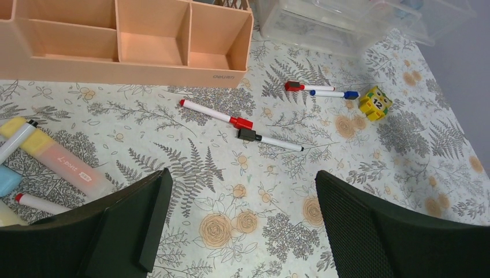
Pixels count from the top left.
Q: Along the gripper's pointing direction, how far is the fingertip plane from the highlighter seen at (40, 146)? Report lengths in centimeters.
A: 7.2
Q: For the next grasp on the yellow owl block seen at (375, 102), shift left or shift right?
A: right
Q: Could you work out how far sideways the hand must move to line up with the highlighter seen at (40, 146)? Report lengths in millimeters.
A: left 204
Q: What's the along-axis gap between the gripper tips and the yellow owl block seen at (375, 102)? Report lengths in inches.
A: 11.0
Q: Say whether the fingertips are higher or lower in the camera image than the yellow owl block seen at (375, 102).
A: lower
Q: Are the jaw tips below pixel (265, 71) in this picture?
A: yes
